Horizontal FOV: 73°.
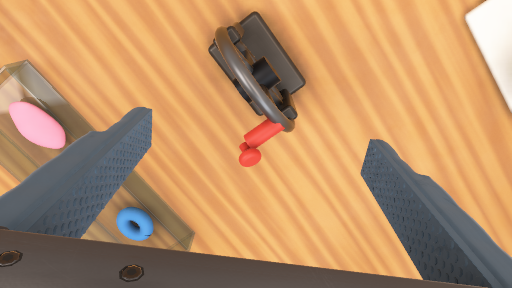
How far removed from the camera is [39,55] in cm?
40.1

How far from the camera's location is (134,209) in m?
0.461

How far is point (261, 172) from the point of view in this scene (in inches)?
17.84

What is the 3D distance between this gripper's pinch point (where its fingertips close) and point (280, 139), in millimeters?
229

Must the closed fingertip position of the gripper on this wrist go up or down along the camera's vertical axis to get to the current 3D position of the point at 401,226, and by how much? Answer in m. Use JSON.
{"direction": "down", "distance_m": 0.038}

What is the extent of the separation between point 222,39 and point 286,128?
0.091m

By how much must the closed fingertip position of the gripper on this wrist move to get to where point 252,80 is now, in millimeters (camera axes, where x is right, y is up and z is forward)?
(-5, 48, 59)

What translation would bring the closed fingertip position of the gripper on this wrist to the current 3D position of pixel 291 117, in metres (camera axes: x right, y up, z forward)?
(0.032, 0.024, 0.125)

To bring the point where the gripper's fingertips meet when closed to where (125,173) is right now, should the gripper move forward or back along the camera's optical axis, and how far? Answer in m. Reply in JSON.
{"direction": "back", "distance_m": 0.041}

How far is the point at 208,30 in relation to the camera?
388 mm

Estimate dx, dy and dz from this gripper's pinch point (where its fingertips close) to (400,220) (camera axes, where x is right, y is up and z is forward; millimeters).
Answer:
(62, -35, -54)

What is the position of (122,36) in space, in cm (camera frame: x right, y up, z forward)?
(-15.1, 12.1, 39.2)

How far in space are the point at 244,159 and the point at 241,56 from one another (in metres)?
0.088

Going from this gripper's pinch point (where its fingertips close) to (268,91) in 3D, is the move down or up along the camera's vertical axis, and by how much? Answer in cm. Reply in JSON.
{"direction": "up", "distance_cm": 4.5}

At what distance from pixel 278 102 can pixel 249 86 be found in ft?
0.266

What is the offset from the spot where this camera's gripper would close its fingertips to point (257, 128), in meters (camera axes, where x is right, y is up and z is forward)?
(-0.001, 0.012, 0.086)

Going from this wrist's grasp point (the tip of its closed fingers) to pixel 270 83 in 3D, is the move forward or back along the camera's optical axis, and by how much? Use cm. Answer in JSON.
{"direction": "forward", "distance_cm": 10.4}

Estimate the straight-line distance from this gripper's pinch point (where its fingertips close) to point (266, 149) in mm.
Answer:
233

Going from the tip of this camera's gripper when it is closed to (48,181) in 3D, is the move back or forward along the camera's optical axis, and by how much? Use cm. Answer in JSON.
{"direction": "back", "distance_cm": 9.4}

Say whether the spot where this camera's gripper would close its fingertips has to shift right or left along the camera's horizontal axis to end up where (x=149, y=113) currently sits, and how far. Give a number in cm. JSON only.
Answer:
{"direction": "left", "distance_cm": 6.2}
